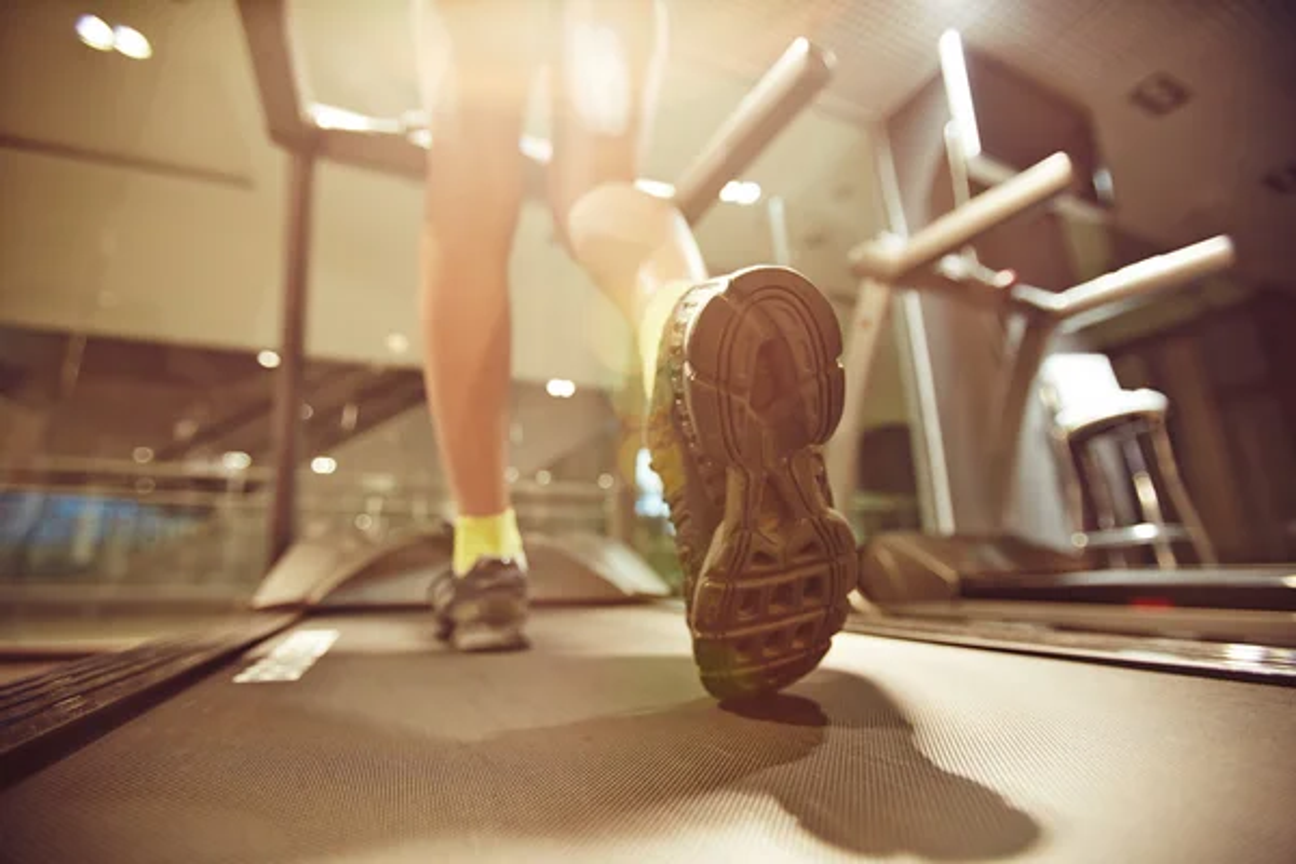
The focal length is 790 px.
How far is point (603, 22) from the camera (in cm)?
106.5
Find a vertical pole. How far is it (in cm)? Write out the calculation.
Pixel: (290, 355)
Endpoints: (273, 562), (312, 139)
Apparent size = sqrt((312 - 273)**2 + (562 - 139)**2) = 425 px
Actual size ~ 102.2 cm
Distance from the camera = focal length * actual size / apparent size = 790 * 102.2 / 425 = 190.0 cm
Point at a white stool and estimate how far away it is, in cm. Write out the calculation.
Pixel: (1130, 430)
Endpoints: (1065, 355), (1173, 567)
Apparent size = sqrt((1173 - 1065)**2 + (567 - 355)**2) = 238 px
Actual size ~ 81.4 cm
Distance from the camera = focal length * actual size / apparent size = 790 * 81.4 / 238 = 270.2 cm
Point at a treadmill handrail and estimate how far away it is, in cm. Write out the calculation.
Pixel: (962, 223)
Endpoints: (856, 275), (1072, 169)
Apparent size = sqrt((1072 - 856)**2 + (275 - 169)**2) = 241 px
Actual size ~ 52.2 cm
Distance from the camera = focal length * actual size / apparent size = 790 * 52.2 / 241 = 171.1 cm
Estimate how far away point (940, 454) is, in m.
2.77
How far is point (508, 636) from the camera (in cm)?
112.1
